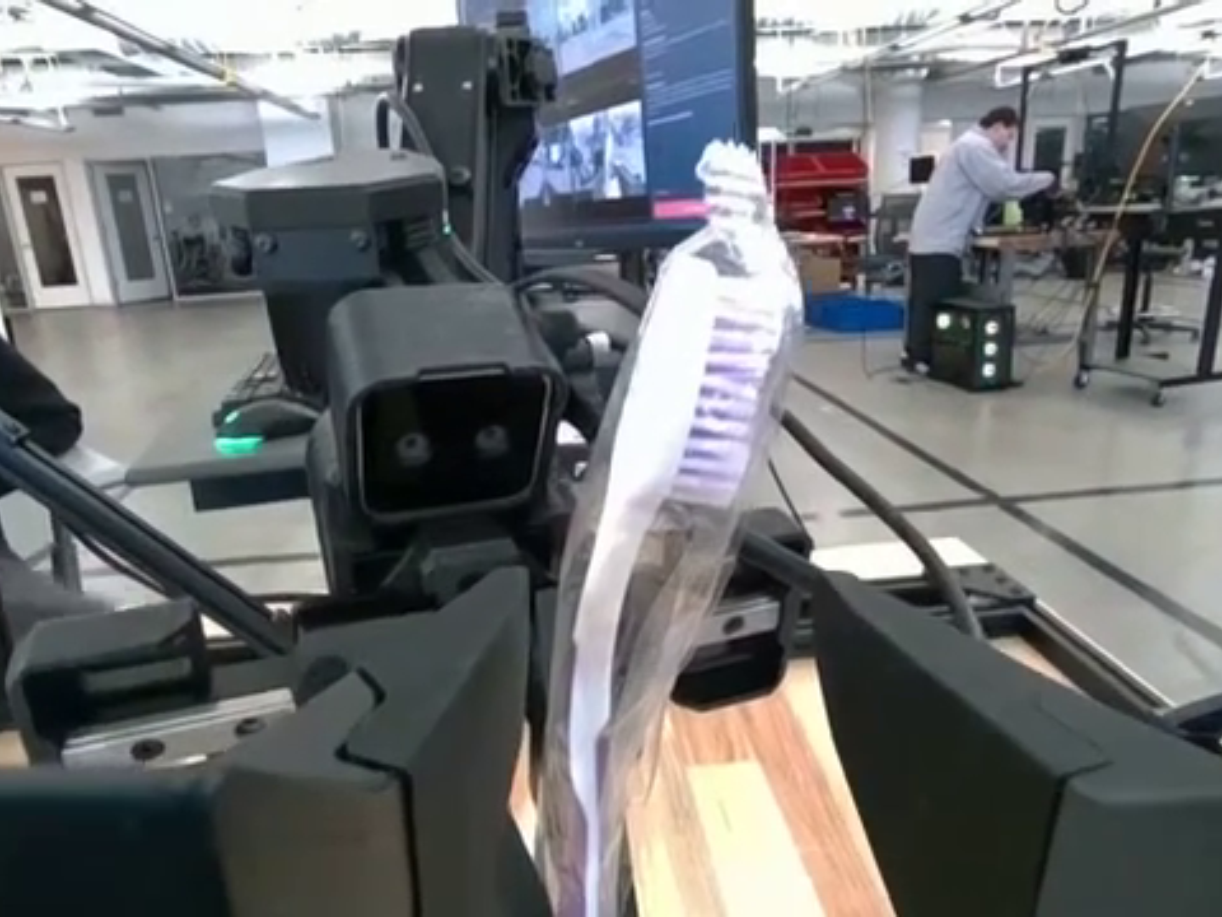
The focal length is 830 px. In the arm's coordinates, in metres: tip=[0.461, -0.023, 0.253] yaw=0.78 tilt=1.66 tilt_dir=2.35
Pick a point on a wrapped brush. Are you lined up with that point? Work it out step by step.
Wrapped brush: at (686, 436)
Spot straight below the gripper: (672, 602)
Error right in the image ~ 0.003 m
Error up in the image ~ -0.001 m
Image right, in the arm's axes = (cos(yaw), sin(yaw)) = (cos(0.78), sin(0.78)) = (0.711, 0.703)
Image up, in the arm's axes = (-sin(yaw), cos(yaw)) = (-0.703, 0.711)
Move = error right * image right + error up * image up = 0.003 * (0.711, 0.703) + (-0.001) * (-0.703, 0.711) = (0.003, 0.001) m
Goal = tip + move = (0.461, -0.023) + (0.003, 0.001) = (0.464, -0.022) m
Length of the move = sqrt(0.003**2 + 0.001**2) = 0.003 m
Lined up (within 0.02 m)? 0.003 < 0.02, so yes
